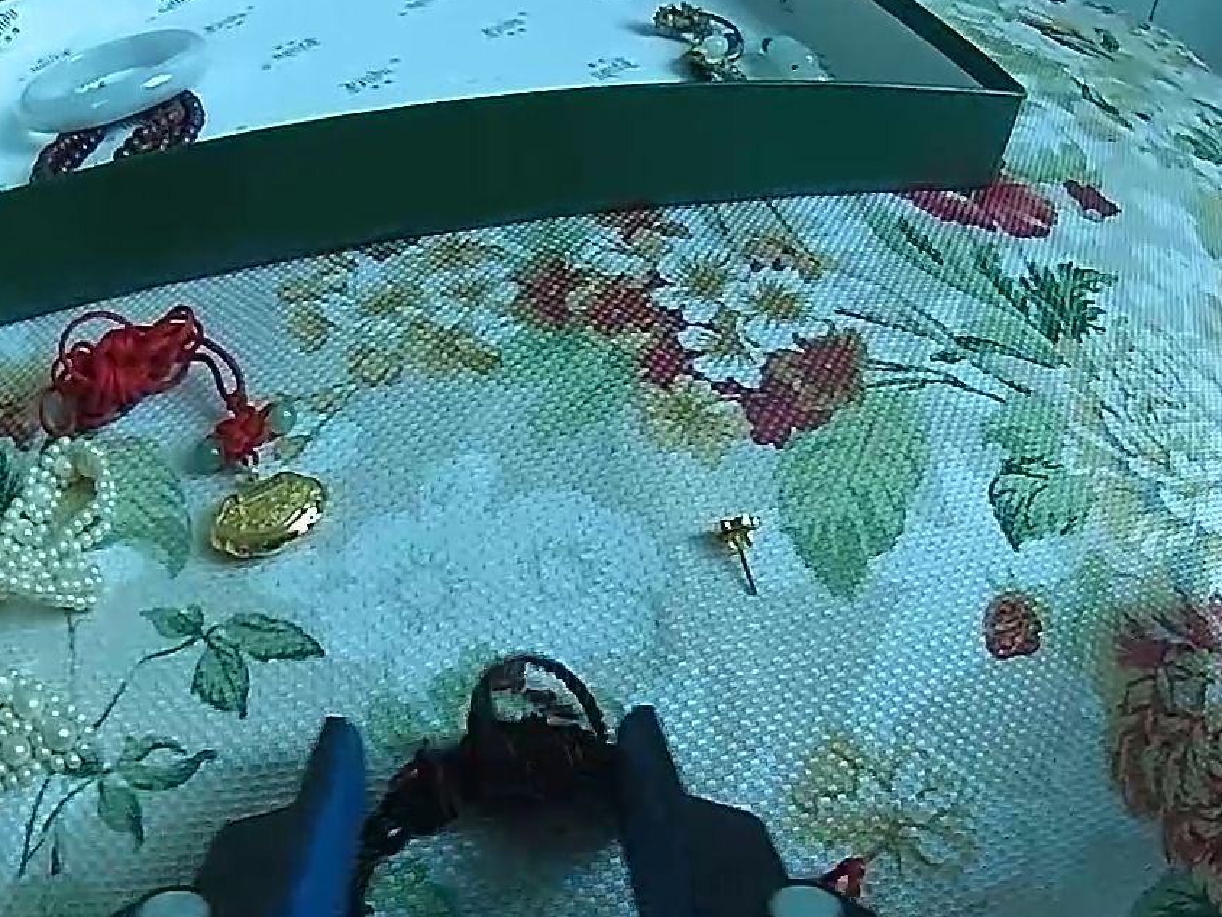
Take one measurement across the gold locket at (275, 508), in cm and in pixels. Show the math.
Physical size ≈ 2.3 cm
Edges: (207, 544), (323, 485)
Size in the image = √((323 - 207)² + (544 - 485)²) = 130 px
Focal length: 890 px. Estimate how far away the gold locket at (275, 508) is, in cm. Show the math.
Distance = focal length · physical size / size in the image = 890 · 2.3 / 130 = 15.7 cm
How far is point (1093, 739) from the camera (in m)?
0.13
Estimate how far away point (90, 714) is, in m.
0.13
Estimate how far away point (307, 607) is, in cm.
14.5
